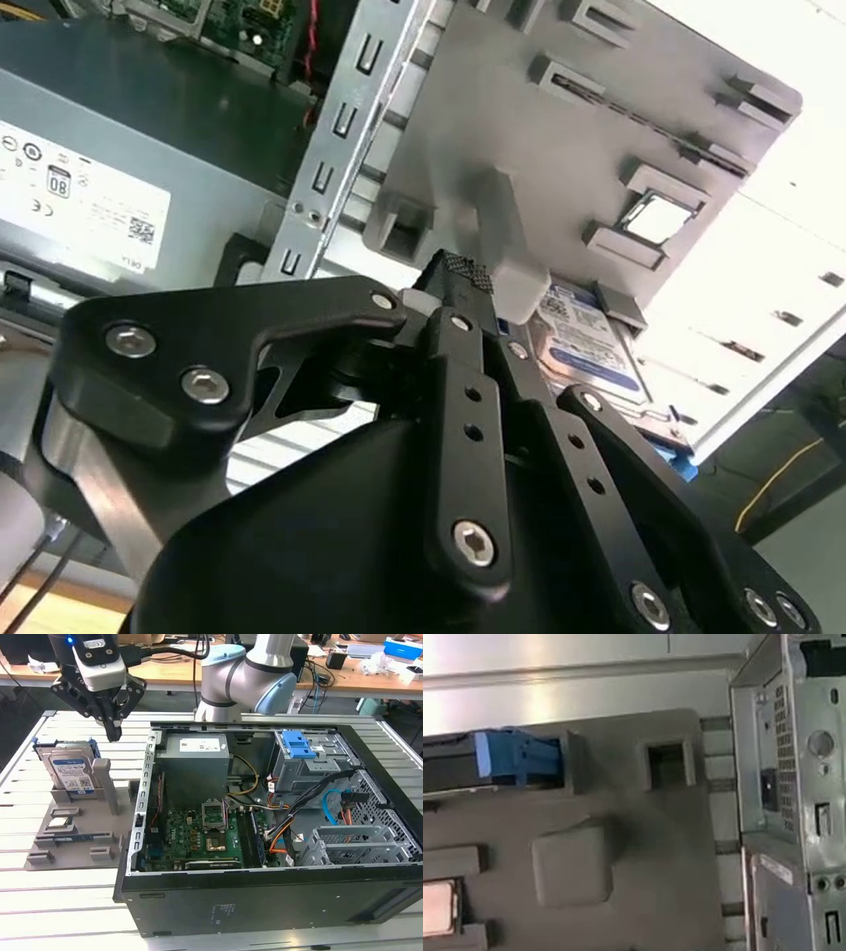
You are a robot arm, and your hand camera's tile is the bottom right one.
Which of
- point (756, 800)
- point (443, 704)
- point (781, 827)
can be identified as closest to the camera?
point (781, 827)

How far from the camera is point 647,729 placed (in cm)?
37.1

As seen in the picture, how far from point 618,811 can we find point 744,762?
8.5 centimetres

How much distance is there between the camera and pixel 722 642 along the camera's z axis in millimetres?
375

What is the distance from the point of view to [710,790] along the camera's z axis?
37.7cm

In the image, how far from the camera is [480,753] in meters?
0.217

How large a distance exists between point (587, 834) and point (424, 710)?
0.202 metres

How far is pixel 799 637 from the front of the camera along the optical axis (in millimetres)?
207

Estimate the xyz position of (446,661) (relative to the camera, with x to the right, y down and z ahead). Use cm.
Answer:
(-12.1, -8.5, 38.4)

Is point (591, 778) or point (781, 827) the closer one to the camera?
point (781, 827)

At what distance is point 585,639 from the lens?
14.92 inches

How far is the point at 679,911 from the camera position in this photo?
0.374m

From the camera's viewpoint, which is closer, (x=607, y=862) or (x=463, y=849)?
(x=607, y=862)

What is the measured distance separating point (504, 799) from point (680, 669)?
139 mm

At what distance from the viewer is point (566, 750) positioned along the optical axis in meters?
0.336

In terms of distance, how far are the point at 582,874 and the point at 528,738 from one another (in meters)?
0.069

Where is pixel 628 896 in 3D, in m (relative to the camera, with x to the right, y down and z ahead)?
(-0.003, 0.065, 0.374)

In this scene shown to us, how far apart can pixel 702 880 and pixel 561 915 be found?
9.1cm

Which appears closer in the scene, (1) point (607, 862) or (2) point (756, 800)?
(1) point (607, 862)

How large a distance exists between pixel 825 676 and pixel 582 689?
0.204 m

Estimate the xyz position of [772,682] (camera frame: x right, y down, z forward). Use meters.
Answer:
(0.073, -0.059, 0.306)

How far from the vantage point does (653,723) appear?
0.372 meters

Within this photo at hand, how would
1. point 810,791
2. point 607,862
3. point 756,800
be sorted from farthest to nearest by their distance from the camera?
point 756,800 > point 607,862 > point 810,791
